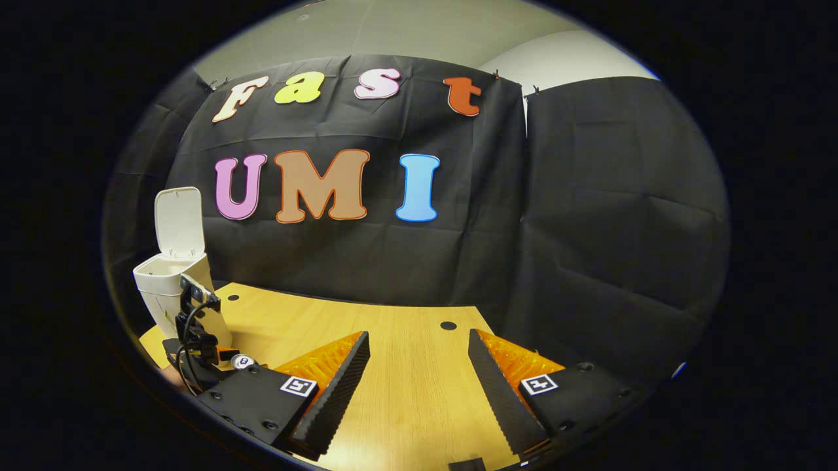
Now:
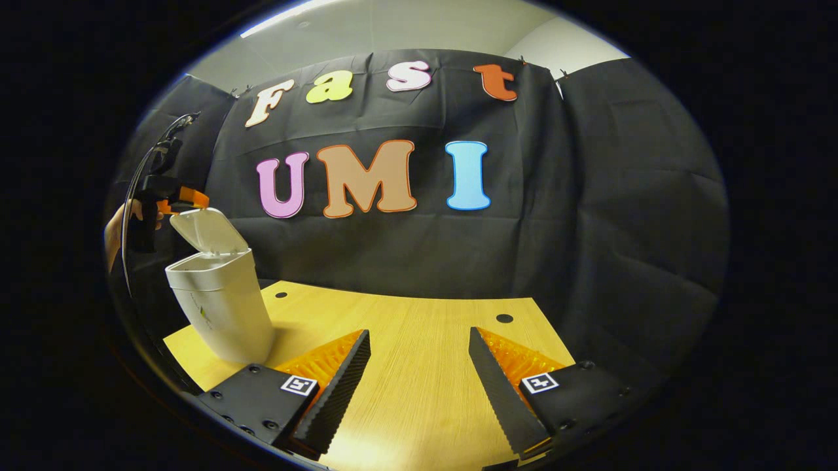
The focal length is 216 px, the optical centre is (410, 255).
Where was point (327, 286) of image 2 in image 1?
[276, 290]
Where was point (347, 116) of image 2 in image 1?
[310, 120]
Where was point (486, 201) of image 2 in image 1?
[432, 214]
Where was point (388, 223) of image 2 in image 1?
[338, 230]
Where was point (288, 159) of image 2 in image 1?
[246, 160]
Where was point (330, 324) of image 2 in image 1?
[281, 328]
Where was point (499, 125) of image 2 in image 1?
[455, 140]
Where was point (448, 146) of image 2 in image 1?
[402, 159]
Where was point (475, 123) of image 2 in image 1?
[432, 137]
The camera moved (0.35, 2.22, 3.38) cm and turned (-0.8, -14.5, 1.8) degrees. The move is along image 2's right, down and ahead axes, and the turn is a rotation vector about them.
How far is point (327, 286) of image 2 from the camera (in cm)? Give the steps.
In image 1: (276, 290)
Lens distortion: too large to triangulate
Estimated depth ≈ 86.1 cm
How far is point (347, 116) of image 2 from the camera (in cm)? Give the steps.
In image 1: (310, 120)
Lens distortion: too large to triangulate
Estimated depth ≈ 64.8 cm
